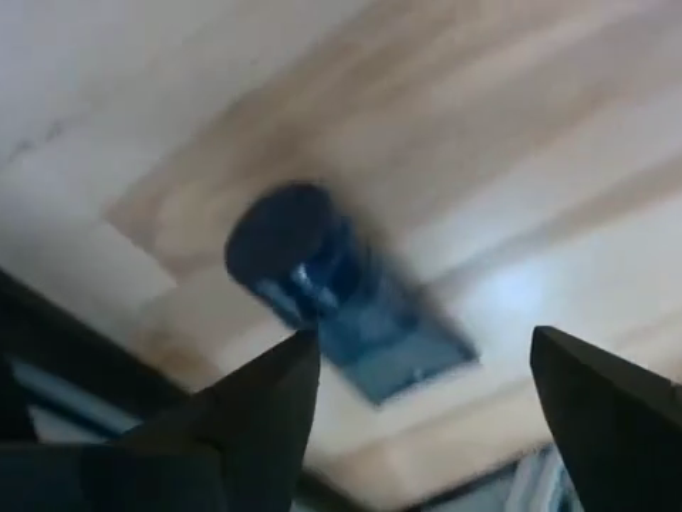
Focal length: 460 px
the depth at the spot at column 652, row 445?
(A) 0.061 m (B) 0.113 m
(A) 0.061 m
whether the spot at column 115, row 246 is farther from the viewer than the spot at column 628, row 202
(A) Yes (B) No
(B) No
I'd like the distance from the camera to the spot at column 348, row 86.
(A) 0.115 m (B) 0.068 m
(A) 0.115 m
Let me know the depth of the spot at column 158, row 363.
(A) 0.103 m (B) 0.167 m (C) 0.270 m
(B) 0.167 m
How distant is the spot at column 158, row 363 from the spot at column 569, row 458?
(A) 0.135 m (B) 0.281 m (C) 0.094 m (D) 0.195 m
(A) 0.135 m
